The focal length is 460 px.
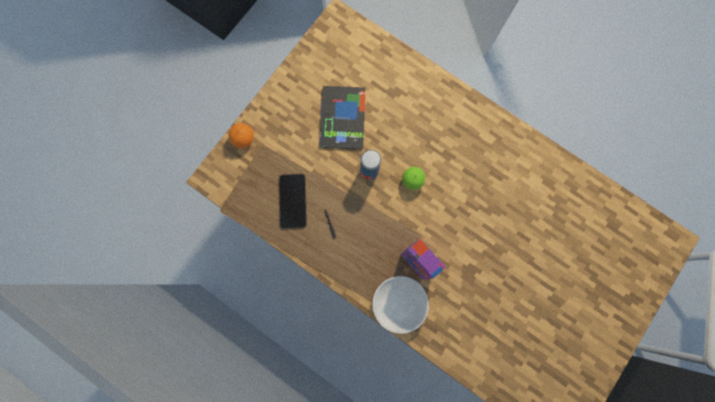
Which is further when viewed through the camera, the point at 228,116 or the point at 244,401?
the point at 228,116

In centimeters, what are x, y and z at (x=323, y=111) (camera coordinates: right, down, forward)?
(-9.8, -25.9, 133.9)

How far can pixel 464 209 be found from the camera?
4.287ft

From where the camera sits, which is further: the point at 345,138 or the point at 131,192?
the point at 131,192

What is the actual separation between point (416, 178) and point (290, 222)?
1.206 ft

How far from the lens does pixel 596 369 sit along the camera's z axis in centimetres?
123.4

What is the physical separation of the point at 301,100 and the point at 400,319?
68.4 cm

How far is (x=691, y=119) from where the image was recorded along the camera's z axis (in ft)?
7.40

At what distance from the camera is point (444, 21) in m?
2.33

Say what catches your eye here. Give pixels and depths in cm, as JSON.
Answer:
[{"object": "box", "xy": [423, 260], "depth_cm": 110.3}, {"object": "bowl", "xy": [400, 305], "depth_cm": 125.1}, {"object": "can", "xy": [369, 164], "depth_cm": 118.8}, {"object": "phone", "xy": [293, 201], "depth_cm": 129.3}]

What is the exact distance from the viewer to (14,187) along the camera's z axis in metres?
2.15

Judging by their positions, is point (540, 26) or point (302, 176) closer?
point (302, 176)

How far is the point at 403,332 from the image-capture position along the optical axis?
1.21 metres

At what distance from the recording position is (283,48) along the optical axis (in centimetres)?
229.5

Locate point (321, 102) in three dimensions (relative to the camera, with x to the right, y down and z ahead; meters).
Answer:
(-0.103, -0.286, 1.345)

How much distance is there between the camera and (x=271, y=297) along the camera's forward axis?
2081 millimetres

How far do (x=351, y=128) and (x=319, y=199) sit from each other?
22.4cm

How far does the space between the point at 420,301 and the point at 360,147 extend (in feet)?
1.50
